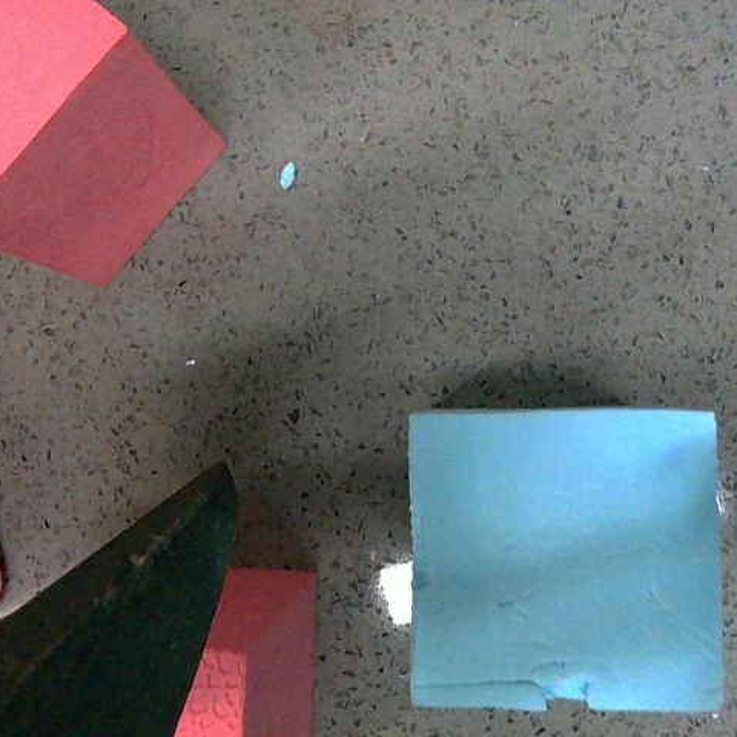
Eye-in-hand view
Input: Say whether the arm needs to shift left or right to align with the block.
Output: right
